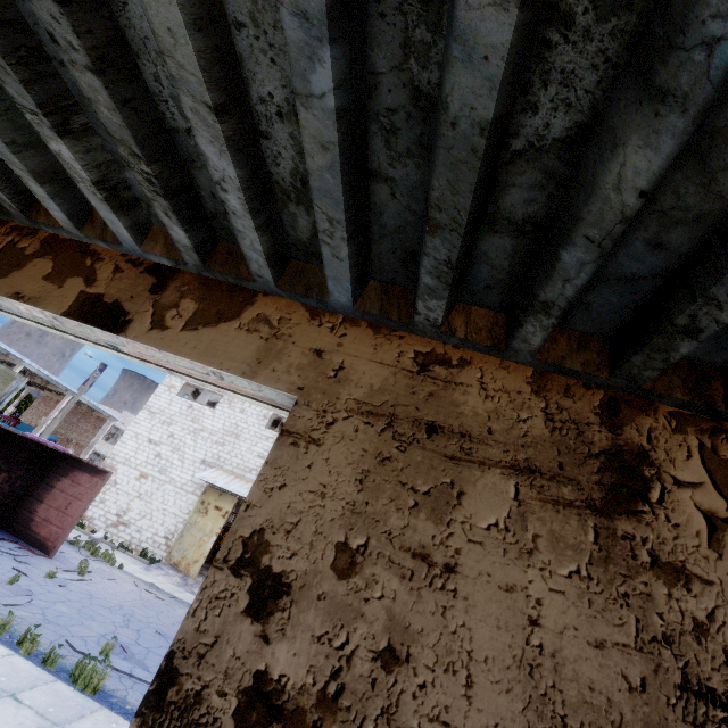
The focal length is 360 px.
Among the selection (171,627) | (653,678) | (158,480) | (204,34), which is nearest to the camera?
(204,34)

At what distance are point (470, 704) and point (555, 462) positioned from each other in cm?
103

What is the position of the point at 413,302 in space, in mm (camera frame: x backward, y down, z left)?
(-2094, -357, -285)

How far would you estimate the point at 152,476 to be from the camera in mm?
20625

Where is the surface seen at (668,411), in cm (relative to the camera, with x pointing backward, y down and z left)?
(-187, 24, -157)

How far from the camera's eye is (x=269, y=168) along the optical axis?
1.76 meters

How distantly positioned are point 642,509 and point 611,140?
152 centimetres

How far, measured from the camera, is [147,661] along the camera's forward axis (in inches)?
328

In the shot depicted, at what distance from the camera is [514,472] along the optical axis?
5.71 feet

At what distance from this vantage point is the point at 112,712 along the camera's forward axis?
608cm

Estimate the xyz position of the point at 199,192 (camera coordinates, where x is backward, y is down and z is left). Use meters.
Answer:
(-2.07, -0.97, 0.93)

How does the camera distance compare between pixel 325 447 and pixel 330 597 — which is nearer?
pixel 330 597

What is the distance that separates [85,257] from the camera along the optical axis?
2.60 m

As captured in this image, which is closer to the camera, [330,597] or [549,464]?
[330,597]

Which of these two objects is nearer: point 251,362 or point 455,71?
point 455,71

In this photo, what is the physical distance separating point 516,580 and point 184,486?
22357 mm

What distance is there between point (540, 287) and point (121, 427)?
5545 cm

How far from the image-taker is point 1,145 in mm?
2088

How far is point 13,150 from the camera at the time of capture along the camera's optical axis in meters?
2.11

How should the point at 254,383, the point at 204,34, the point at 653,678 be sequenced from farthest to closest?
the point at 254,383
the point at 653,678
the point at 204,34

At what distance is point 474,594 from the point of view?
1.50 meters

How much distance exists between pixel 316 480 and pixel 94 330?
1.77 metres

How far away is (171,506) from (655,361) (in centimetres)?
2294
